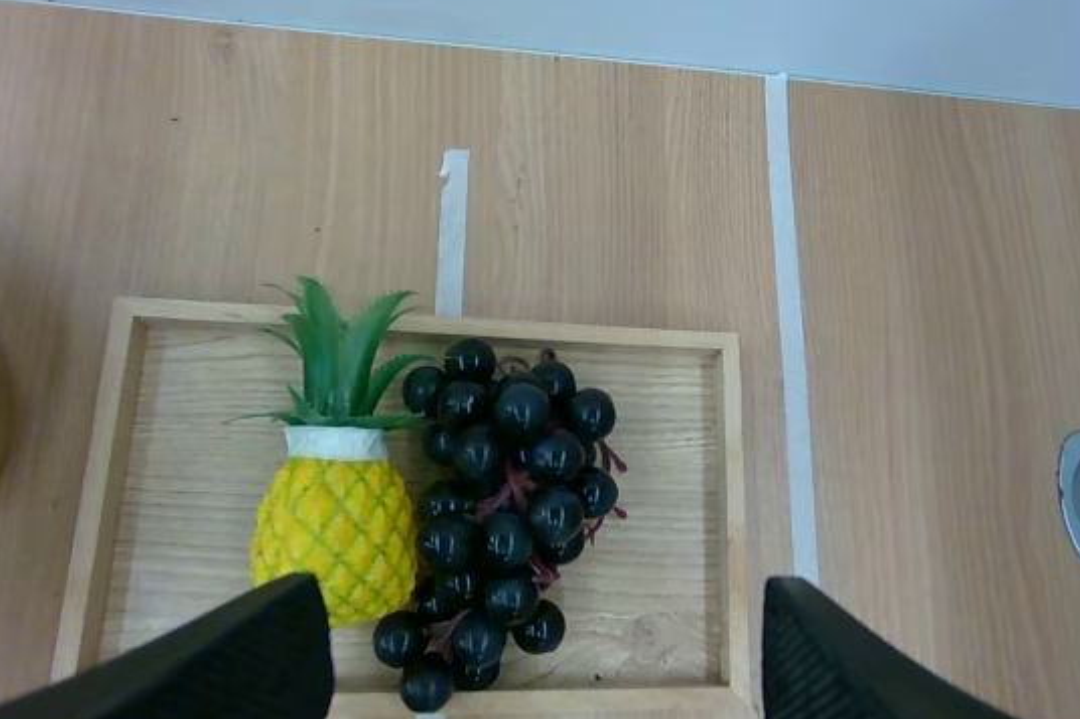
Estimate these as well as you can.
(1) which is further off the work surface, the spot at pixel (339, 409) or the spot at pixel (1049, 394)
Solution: the spot at pixel (339, 409)
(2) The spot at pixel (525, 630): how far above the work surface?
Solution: 0.039 m
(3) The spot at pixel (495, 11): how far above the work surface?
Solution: 0.024 m
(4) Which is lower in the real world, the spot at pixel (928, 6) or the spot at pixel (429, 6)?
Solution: the spot at pixel (429, 6)
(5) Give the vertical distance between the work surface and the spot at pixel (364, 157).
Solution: 0.000 m
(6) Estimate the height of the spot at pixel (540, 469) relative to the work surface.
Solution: 0.062 m
